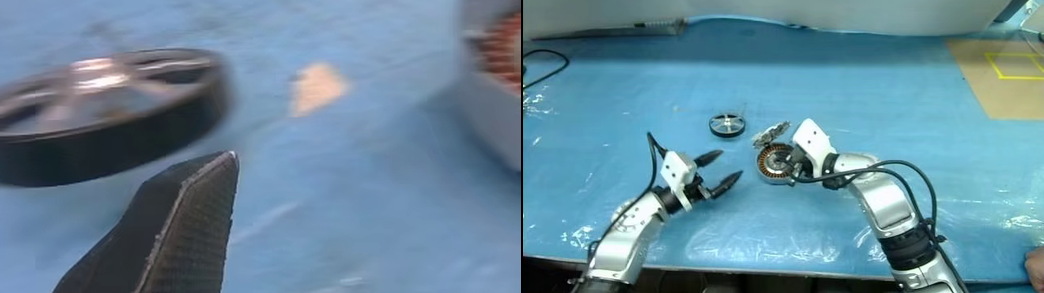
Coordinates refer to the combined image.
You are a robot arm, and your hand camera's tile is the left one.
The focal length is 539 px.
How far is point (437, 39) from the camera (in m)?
0.235
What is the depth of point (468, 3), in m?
0.161
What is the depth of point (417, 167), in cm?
17.6
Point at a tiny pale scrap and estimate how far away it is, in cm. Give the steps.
Location: (312, 86)
Edge pixels: (291, 98), (342, 74)
Size in the image = √((342 − 291)² + (98 − 74)²) = 56 px
Actual size ≈ 2.4 cm
Distance = focal length × actual size ÷ size in the image = 539 × 2.4 ÷ 56 = 23.1 cm
